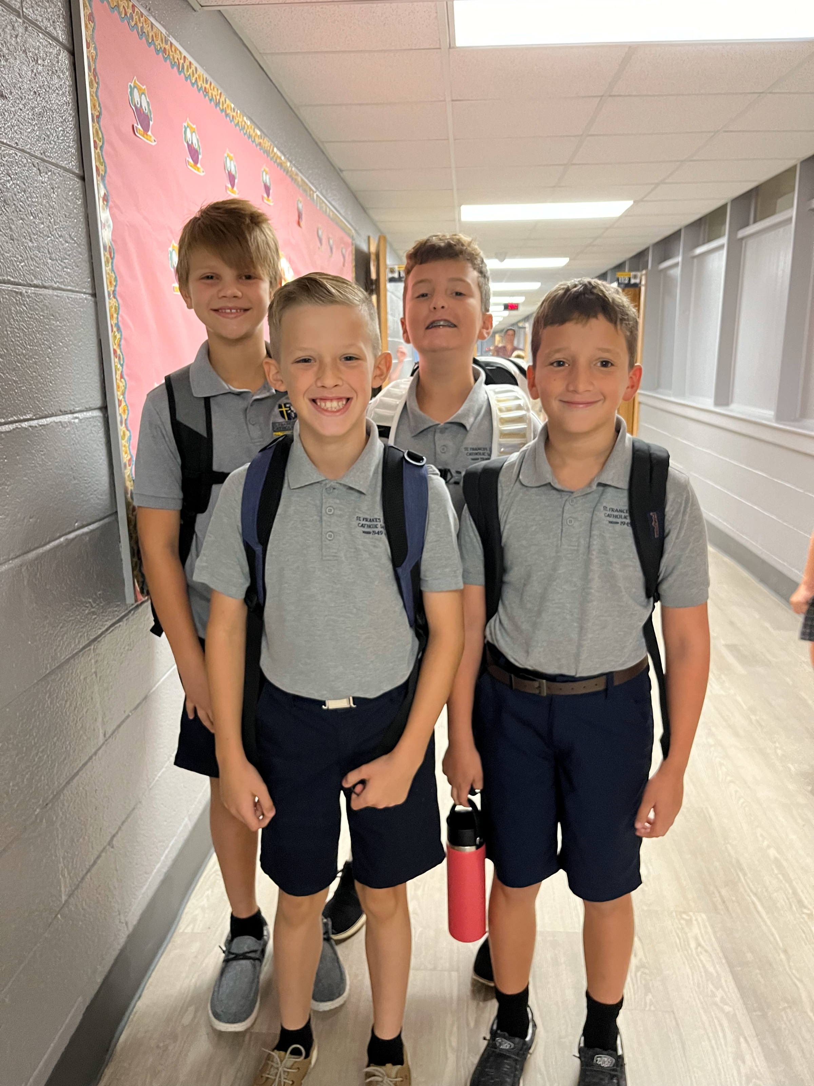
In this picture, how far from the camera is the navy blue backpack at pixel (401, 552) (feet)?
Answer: 4.8
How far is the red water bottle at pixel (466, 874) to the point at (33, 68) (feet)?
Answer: 4.5
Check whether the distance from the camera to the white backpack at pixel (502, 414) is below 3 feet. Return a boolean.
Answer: False
